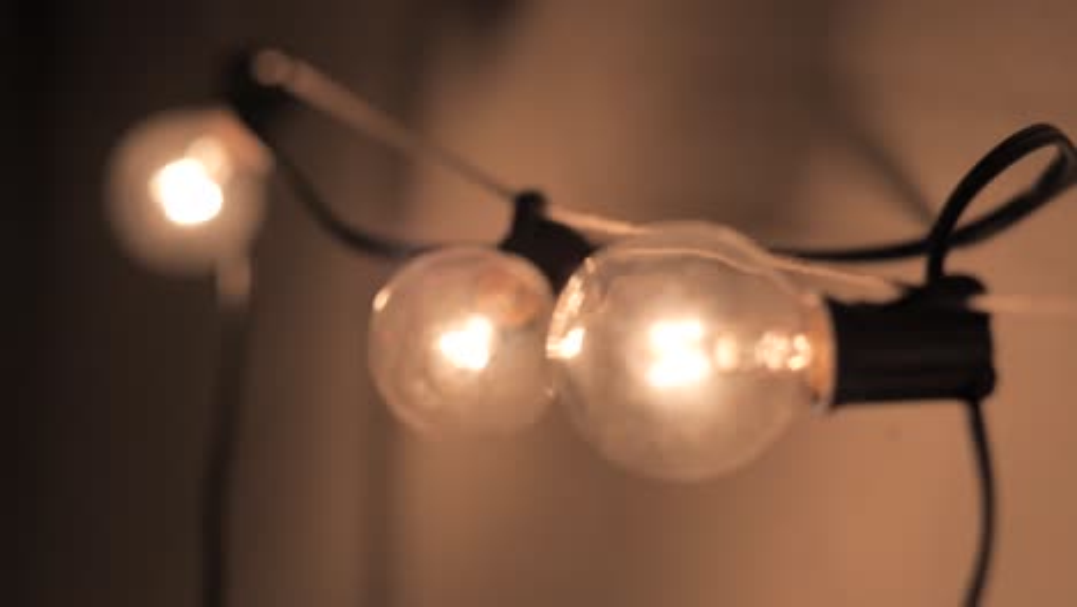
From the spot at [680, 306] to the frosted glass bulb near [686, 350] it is 0.007 m.
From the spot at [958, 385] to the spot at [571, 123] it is 0.134 m.
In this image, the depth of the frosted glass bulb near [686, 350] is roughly 0.263 m.
